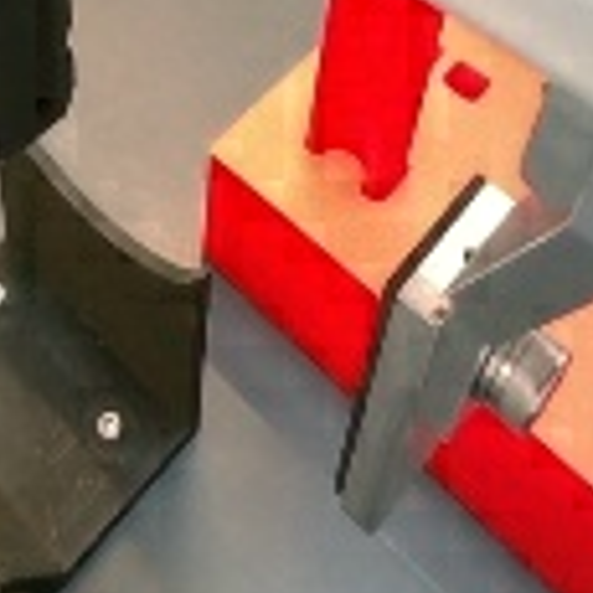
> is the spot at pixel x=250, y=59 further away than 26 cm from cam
yes
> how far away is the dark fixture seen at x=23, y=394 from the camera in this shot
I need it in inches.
12.9
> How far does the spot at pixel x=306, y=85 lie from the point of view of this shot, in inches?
15.2
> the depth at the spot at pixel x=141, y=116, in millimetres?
436
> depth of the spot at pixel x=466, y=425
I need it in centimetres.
32.4
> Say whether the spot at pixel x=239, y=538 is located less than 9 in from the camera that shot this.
no
